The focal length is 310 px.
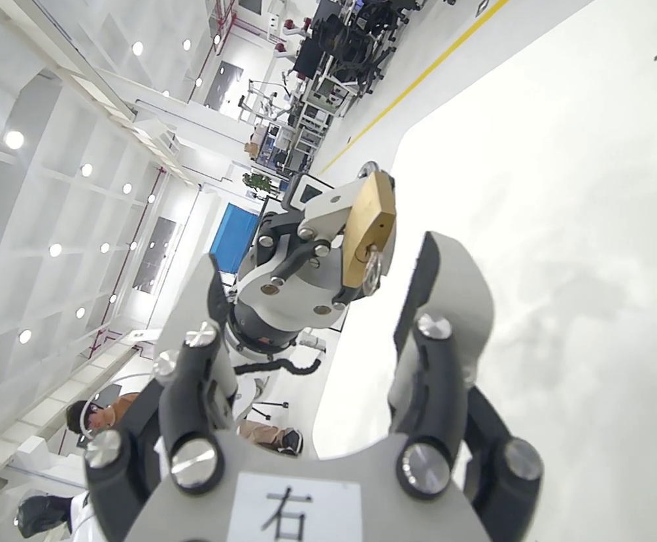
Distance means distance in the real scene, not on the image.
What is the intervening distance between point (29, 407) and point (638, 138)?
267.81 inches

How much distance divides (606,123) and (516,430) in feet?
0.768

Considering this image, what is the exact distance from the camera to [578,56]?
27.0 cm

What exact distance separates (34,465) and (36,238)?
3.003 meters

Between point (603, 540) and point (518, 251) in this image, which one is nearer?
point (603, 540)

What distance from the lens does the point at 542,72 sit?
308 mm

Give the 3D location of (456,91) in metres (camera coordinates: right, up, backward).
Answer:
(0.851, 1.171, -2.028)

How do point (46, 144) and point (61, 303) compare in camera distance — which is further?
point (61, 303)

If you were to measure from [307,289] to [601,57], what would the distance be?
0.999ft

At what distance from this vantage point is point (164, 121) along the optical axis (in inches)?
185.97

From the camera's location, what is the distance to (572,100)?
0.267m

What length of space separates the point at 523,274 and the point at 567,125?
13.3 centimetres

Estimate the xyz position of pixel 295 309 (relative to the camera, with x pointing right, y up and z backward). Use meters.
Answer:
(-0.019, -0.024, -0.207)

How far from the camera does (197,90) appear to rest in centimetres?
594.2

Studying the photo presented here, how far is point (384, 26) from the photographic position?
13.544ft

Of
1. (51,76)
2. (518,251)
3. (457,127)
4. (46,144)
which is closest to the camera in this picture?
(518,251)

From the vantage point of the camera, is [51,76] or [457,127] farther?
[51,76]

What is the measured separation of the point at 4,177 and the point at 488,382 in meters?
4.767

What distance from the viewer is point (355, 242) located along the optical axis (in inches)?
5.44

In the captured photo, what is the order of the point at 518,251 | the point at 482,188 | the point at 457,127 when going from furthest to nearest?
1. the point at 457,127
2. the point at 482,188
3. the point at 518,251

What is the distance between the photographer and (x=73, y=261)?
4.583m

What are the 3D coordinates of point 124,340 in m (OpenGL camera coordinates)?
(-3.980, -1.379, -5.892)

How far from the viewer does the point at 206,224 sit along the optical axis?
20.633ft
